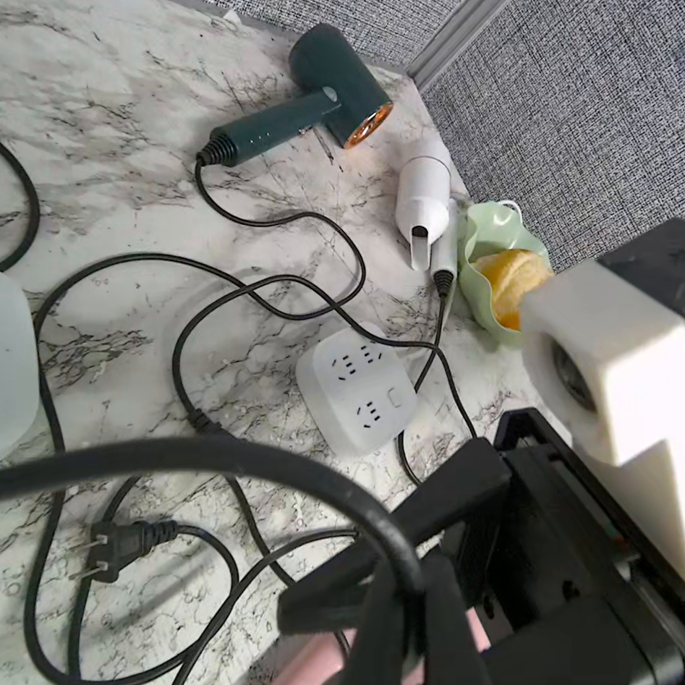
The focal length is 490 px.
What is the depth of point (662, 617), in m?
0.109
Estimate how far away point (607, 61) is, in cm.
69.1
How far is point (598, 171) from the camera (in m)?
0.723
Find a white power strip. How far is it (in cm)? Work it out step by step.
Position in the image: (350, 373)
Edge pixels: (328, 335), (386, 442)
Size in the image = sqrt((386 - 328)**2 + (442 - 335)**2) = 122 px
Physical size ~ 9.5 cm
Depth = focal length * physical size / size in the image = 490 * 9.5 / 122 = 38.2 cm
